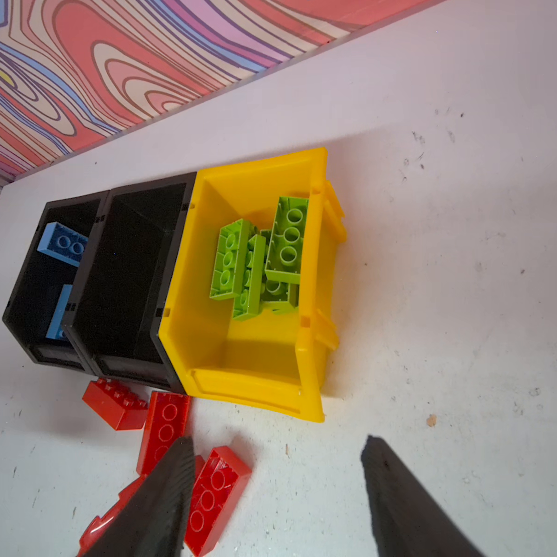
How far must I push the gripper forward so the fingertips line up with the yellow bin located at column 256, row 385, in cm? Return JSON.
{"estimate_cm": 11.4}

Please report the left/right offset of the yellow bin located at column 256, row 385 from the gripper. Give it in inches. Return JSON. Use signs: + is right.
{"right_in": -0.8}

